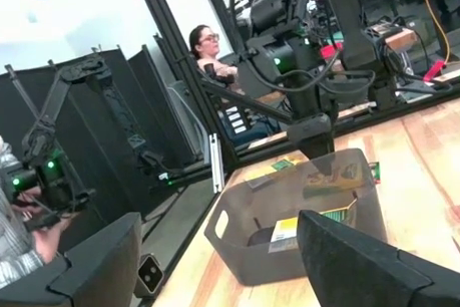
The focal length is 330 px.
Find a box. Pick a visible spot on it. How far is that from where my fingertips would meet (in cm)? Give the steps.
Where the fingertips would meet: at (228, 232), depth ≈ 10.9 cm
Box: at (251, 227), depth ≈ 48.9 cm
Ahead = object depth - fingertip depth = 48.9 - 10.9 = 38.0 cm
Right of the fingertips ≈ 7.1 cm
Down from the fingertips ≈ 5.7 cm
Straight-line distance = sqrt(ahead^2 + right^2 + down^2) = sqrt(38.0^2 + 7.1^2 + 5.7^2) = 39.1 cm
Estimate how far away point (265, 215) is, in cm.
48.7
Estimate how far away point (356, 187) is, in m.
0.415
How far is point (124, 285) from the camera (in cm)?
8.4
